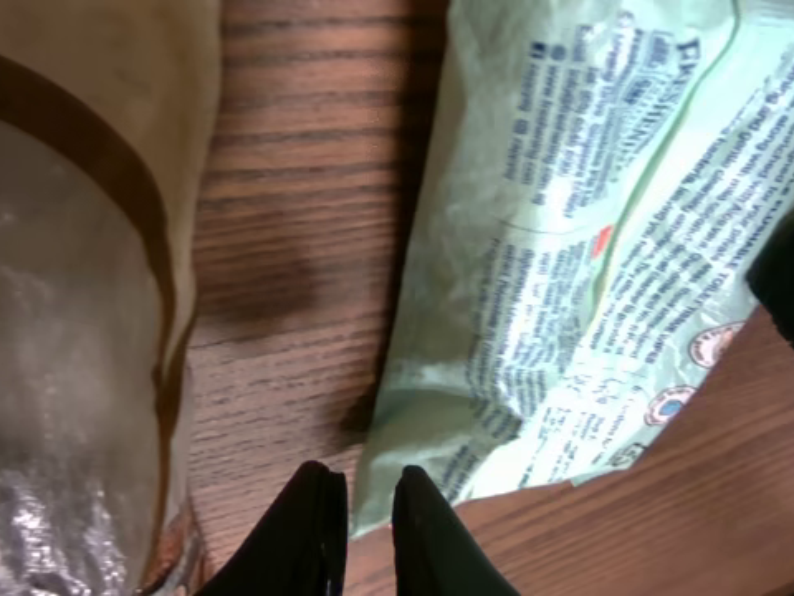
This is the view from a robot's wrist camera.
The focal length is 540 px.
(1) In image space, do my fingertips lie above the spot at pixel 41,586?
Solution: yes
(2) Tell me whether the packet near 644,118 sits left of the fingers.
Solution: no
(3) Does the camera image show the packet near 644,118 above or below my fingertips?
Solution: above
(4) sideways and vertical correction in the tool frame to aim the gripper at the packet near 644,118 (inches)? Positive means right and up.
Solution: 1.6, 2.4
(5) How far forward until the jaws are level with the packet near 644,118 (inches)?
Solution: 0.3
